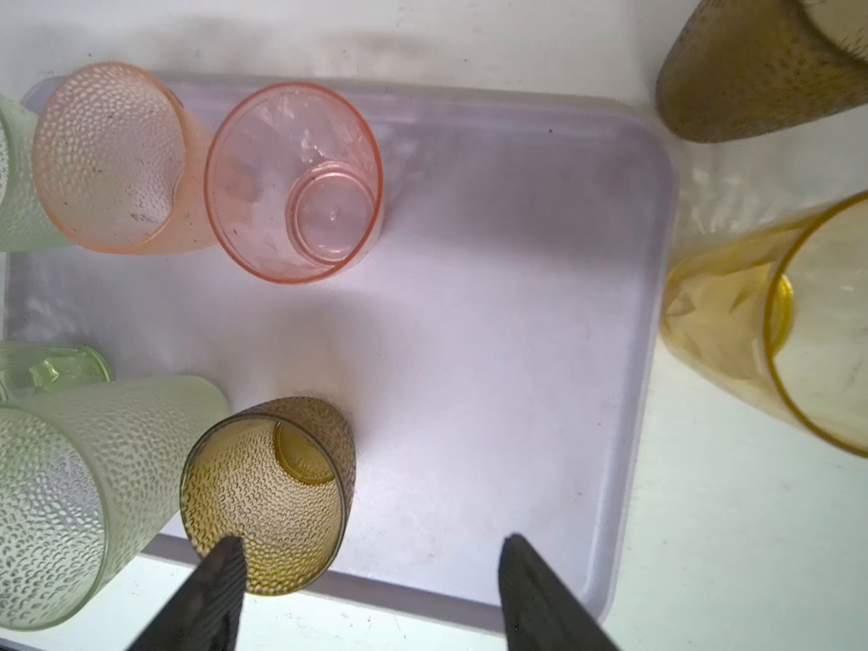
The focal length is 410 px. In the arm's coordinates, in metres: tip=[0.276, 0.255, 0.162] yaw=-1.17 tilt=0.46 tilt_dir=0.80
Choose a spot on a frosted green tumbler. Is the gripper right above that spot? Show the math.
Frosted green tumbler: pixel (64, 539)
Spot straight below the gripper: (417, 401)
Error right in the image ≈ -0.149 m
Error up in the image ≈ -0.044 m
Image right, in the arm's axes = (cos(yaw), sin(yaw)) = (cos(-1.17), sin(-1.17)) = (0.390, -0.921)
Image up, in the arm's axes = (-sin(yaw), cos(yaw)) = (0.921, 0.390)
Move = error right × image right + error up × image up = -0.149 × (0.390, -0.921) + (-0.044) × (0.921, 0.390) = (-0.099, 0.120) m
Target = tip + move = (0.276, 0.255) + (-0.099, 0.120) = (0.177, 0.375) m
Length of the move = √((-0.099)² + 0.120²) = 0.156 m
Lined up (within 0.02 m)? 0.156 ≥ 0.02, so no
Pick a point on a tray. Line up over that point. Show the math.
Tray: pixel (474, 346)
Spot straight below the gripper: (417, 401)
Error right in the image ≈ 0.032 m
Error up in the image ≈ 0.030 m
Image right, in the arm's axes = (cos(yaw), sin(yaw)) = (cos(-1.17), sin(-1.17)) = (0.390, -0.921)
Image up, in the arm's axes = (-sin(yaw), cos(yaw)) = (0.921, 0.390)
Move = error right × image right + error up × image up = 0.032 × (0.390, -0.921) + 0.030 × (0.921, 0.390) = (0.040, -0.018) m
Target = tip + move = (0.276, 0.255) + (0.040, -0.018) = (0.316, 0.237) m
Length of the move = √(0.040² + (-0.018)²) = 0.044 m
Lined up before moving (within 0.02 m)? 0.044 ≥ 0.02, so no
